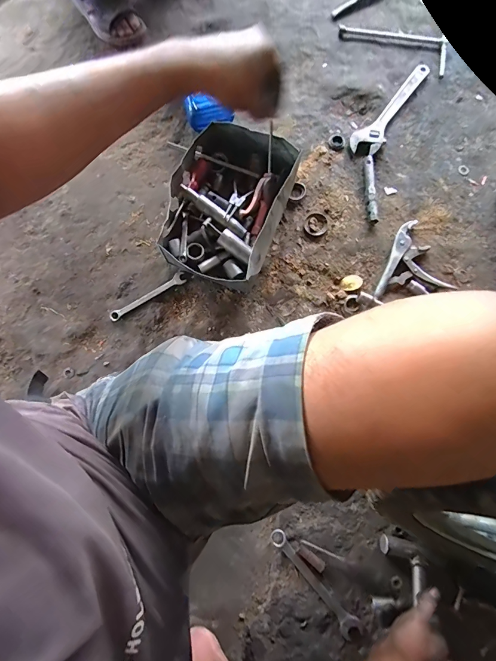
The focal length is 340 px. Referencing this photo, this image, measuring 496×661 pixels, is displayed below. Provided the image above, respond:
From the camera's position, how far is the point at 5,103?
28.1cm

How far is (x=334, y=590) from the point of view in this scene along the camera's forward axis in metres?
0.621

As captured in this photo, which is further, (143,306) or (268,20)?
(268,20)

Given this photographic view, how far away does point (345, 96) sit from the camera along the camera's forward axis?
0.828m

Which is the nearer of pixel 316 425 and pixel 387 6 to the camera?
pixel 316 425

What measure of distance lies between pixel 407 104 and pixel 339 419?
92.6cm

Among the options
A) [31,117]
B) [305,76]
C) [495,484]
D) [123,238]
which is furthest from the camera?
[305,76]

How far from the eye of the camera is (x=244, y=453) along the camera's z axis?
0.234 meters

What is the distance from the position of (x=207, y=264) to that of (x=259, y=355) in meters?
0.511

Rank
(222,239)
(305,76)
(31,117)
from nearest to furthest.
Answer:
(31,117) < (222,239) < (305,76)

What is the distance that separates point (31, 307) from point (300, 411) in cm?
75.8

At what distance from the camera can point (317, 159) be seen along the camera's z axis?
791 mm

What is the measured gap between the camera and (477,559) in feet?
1.974

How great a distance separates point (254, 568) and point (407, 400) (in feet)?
2.117

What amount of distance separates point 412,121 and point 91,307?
869mm

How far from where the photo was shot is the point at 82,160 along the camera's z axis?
0.351m

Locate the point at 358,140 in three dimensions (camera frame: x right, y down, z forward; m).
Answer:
(0.260, -0.445, 0.788)

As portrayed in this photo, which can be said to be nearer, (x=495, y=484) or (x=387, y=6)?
(x=495, y=484)

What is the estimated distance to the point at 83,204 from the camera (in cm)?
78.9

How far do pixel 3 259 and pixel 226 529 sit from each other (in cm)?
77.4

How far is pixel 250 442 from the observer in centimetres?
23.0

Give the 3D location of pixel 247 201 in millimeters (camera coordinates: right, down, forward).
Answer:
(-2, -278, 723)

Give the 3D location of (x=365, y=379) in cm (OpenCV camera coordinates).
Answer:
(6.5, 2.7, 18.6)
